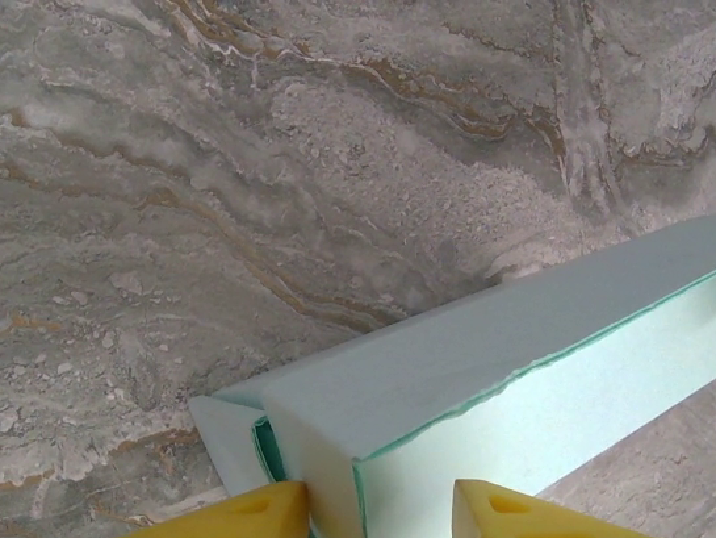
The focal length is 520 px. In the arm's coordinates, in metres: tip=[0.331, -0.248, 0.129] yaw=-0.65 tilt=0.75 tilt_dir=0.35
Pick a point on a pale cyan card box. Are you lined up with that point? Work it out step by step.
Pale cyan card box: at (577, 387)
Where the gripper would land if lowered vertically: (377, 509)
Offset right in the picture ≈ 0.059 m
Offset up in the picture ≈ 0.023 m
Picture right, in the arm's axes = (cos(yaw), sin(yaw)) = (cos(-0.65), sin(-0.65)) = (0.796, -0.605)
Picture up, in the arm's axes = (-sin(yaw), cos(yaw)) = (0.605, 0.796)
Move = offset right · picture right + offset up · picture up = 0.059 · (0.796, -0.605) + 0.023 · (0.605, 0.796) = (0.061, -0.017) m
Target = tip + move = (0.331, -0.248) + (0.061, -0.017) = (0.392, -0.265) m
Length of the move = √(0.061² + (-0.017)²) = 0.063 m
Lined up (within 0.02 m)? 0.063 ≥ 0.02, so no
